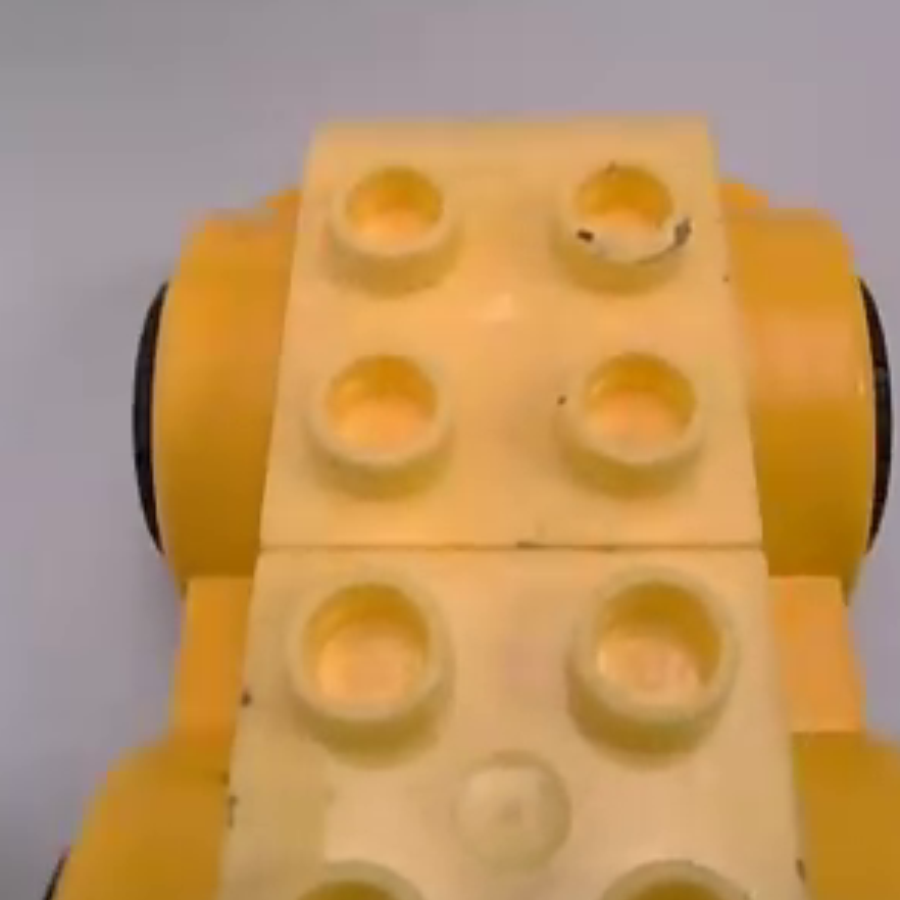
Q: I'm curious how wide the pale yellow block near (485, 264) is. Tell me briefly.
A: I'd put it at 0.031 m.
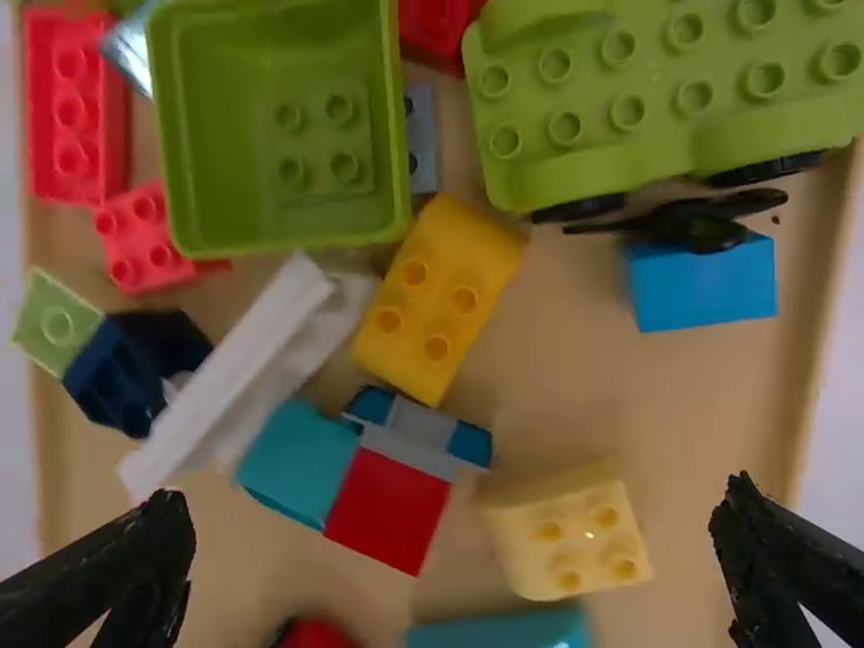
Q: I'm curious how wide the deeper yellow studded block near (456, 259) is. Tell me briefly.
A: I'd put it at 0.032 m.
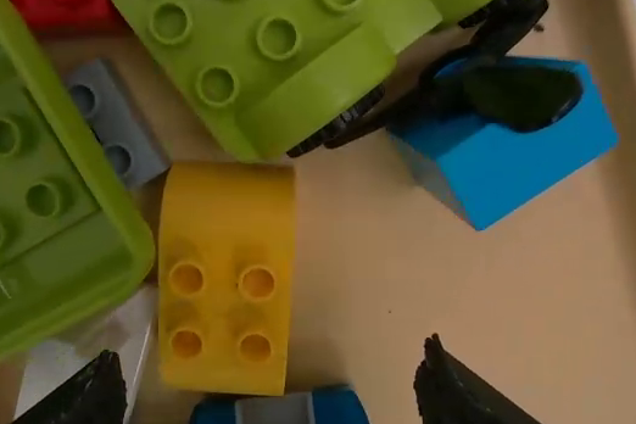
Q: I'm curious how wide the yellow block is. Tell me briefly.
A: I'd put it at 0.031 m.
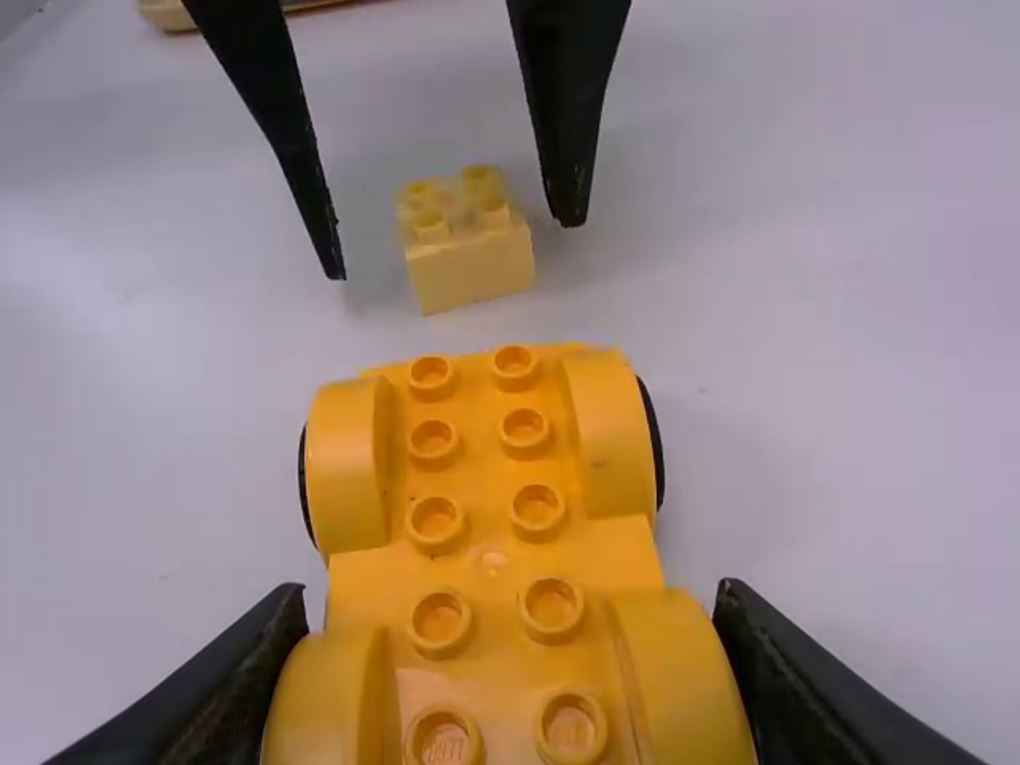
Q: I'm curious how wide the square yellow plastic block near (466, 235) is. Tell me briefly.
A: I'd put it at 0.031 m.
